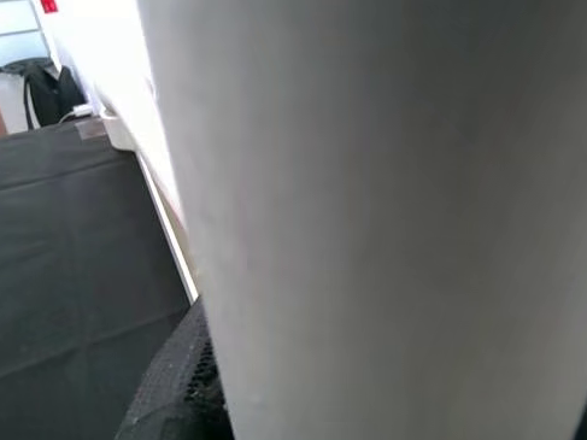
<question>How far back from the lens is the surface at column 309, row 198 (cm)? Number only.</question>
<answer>4.9</answer>
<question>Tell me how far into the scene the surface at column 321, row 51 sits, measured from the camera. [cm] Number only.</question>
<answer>4.2</answer>
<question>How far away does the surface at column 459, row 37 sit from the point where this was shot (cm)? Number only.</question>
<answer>4.0</answer>
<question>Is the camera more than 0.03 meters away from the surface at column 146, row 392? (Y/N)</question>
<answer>Y.</answer>
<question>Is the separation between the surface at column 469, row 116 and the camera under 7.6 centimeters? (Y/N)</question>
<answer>Y.</answer>
